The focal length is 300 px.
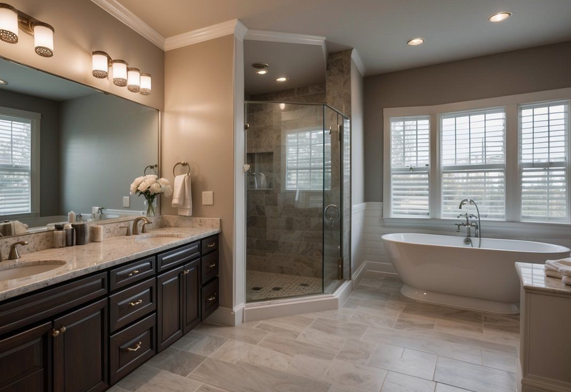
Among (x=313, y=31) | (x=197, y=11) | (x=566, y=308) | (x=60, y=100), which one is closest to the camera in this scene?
(x=566, y=308)

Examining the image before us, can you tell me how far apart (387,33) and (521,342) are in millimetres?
2867

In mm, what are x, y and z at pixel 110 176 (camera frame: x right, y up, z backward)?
(-1448, 161, -2467)

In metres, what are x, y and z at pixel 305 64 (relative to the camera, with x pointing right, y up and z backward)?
(0.24, 1.60, -3.66)

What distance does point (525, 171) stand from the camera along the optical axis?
3539 millimetres

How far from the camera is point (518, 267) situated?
215 centimetres

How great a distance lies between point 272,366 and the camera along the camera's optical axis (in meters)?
2.15

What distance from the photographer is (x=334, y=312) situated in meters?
3.05

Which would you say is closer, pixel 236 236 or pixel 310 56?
pixel 236 236

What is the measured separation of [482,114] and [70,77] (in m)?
4.28

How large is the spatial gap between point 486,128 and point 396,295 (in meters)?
2.31

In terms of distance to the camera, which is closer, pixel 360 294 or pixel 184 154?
pixel 184 154

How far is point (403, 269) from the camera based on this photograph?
3409mm

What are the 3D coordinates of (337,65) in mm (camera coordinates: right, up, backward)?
(614, 1545, -3577)

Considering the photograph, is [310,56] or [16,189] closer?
[16,189]

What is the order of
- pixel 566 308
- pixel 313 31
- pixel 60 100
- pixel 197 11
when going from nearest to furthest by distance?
pixel 566 308, pixel 60 100, pixel 197 11, pixel 313 31

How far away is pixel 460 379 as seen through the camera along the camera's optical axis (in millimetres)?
2010

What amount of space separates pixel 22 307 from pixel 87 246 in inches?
34.8

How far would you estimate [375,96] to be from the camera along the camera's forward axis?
425 centimetres

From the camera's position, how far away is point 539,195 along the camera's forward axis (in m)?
3.48

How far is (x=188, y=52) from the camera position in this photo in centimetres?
291

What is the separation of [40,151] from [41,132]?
0.13 m

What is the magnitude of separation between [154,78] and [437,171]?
3.51 metres
